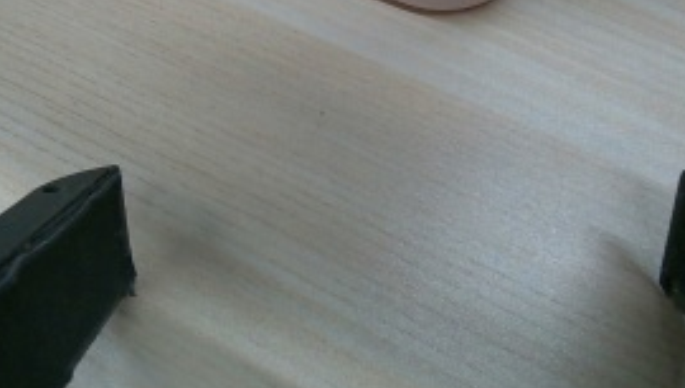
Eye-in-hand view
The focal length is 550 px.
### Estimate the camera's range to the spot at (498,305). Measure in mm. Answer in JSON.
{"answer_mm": 97}

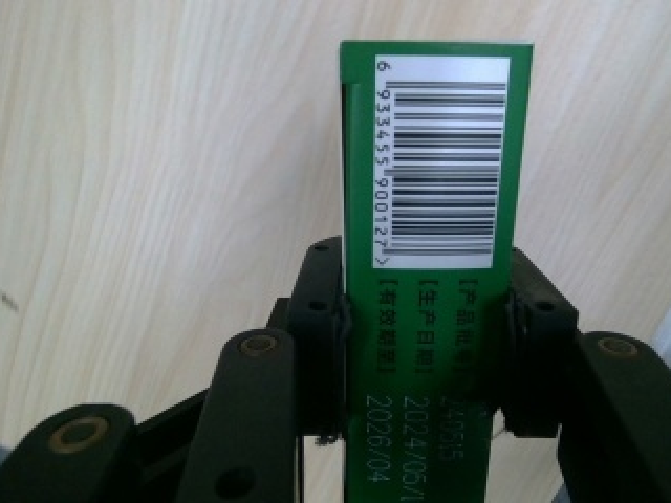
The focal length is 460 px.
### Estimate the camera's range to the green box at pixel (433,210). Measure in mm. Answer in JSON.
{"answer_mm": 78}

